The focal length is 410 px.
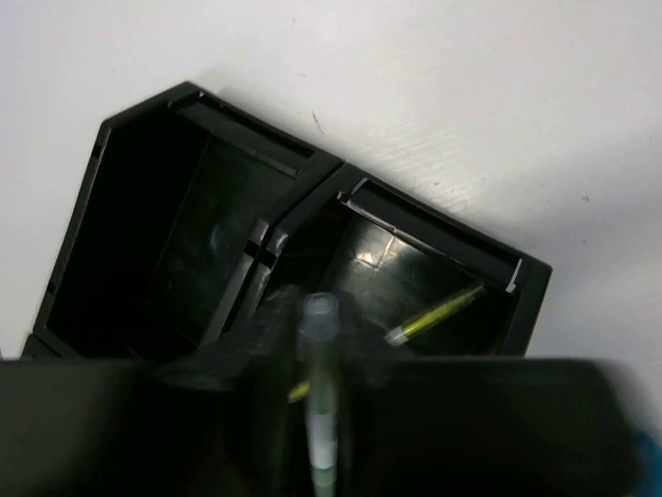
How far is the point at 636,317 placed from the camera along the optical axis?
208 millimetres

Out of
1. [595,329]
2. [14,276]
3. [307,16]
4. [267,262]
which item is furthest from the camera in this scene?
[14,276]

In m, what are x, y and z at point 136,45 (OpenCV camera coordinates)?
(-0.148, -0.155, 0.310)

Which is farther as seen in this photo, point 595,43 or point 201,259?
point 201,259

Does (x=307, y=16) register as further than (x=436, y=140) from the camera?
Yes

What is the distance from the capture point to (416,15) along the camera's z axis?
0.238 m

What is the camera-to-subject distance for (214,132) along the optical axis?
23.9cm

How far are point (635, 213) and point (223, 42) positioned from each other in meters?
0.273

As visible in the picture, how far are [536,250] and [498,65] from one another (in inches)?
4.10

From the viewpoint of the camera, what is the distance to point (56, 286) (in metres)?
0.242

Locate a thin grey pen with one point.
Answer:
[322, 436]

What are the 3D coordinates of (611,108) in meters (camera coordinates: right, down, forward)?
(0.143, -0.071, 0.207)

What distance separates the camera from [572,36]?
21.2cm

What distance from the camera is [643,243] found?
20.5 cm

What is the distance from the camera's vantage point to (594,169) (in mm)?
211

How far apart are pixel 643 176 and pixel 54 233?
424mm

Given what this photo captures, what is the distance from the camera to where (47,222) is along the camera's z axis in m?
0.353

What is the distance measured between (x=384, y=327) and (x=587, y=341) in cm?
11.1

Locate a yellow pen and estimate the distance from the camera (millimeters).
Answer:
(436, 316), 236 millimeters
